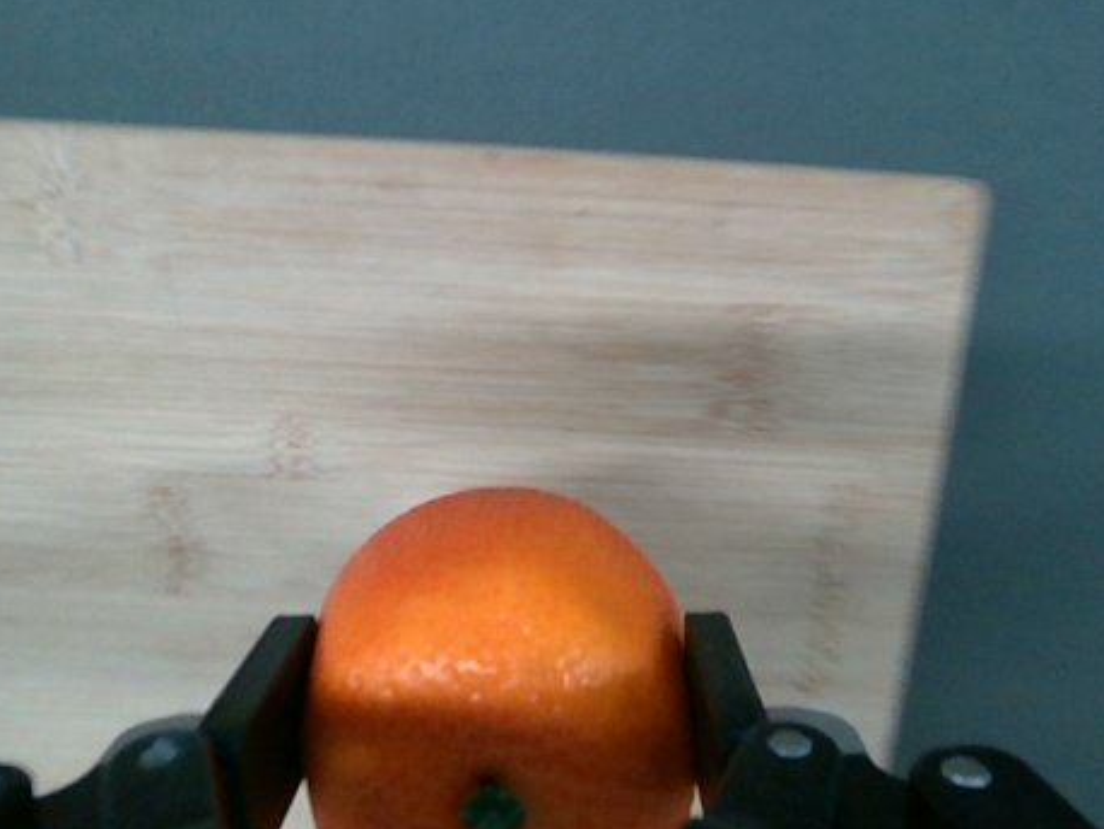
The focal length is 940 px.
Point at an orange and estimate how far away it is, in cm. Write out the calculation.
Position in the image: (497, 753)
Endpoints: (309, 700), (685, 700)
Span in the image = 685 − 309 = 376 px
Physical span ≈ 5.7 cm
Distance from the camera = focal length × physical span ÷ span in the image = 940 × 5.7 ÷ 376 = 14.2 cm
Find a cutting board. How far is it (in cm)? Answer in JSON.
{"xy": [116, 379], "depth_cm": 25.0}
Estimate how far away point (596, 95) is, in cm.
24.5
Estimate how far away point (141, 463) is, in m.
0.256
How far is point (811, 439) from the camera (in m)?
0.256
